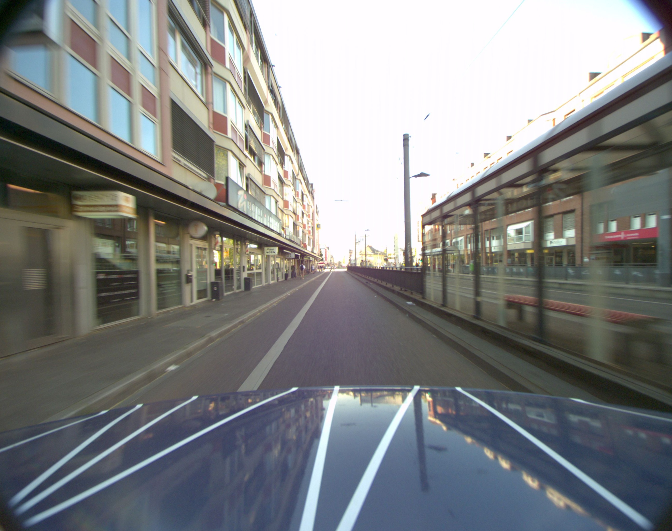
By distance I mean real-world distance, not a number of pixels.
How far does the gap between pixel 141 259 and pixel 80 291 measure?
64.1 inches

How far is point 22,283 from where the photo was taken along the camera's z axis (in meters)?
3.84

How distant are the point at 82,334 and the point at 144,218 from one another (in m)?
3.00

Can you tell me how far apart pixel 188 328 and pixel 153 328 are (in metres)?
0.84

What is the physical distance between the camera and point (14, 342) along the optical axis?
3678mm

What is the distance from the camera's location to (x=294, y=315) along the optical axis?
8.00 m

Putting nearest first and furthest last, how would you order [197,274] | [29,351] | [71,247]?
1. [29,351]
2. [71,247]
3. [197,274]

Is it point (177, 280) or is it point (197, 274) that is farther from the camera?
point (197, 274)

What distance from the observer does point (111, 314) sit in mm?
7834

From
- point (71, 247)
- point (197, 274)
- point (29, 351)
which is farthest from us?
point (197, 274)

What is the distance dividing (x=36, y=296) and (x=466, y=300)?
31.7 ft

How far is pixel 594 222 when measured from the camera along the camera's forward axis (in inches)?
91.8

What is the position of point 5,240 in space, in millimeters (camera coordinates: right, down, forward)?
(-5118, -425, 3640)

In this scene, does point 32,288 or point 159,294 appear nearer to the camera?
point 32,288

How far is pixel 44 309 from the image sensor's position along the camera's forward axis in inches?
162

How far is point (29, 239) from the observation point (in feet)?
12.9

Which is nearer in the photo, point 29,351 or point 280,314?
point 29,351

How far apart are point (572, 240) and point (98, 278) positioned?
108 feet

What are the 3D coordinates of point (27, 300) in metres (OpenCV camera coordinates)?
(-5.12, 0.53, 3.90)

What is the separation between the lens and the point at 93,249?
506 centimetres

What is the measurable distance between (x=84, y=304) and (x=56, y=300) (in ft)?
1.91

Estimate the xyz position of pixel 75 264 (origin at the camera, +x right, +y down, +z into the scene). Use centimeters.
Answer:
(-515, -8, 465)

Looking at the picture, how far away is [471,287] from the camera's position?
45.7 ft
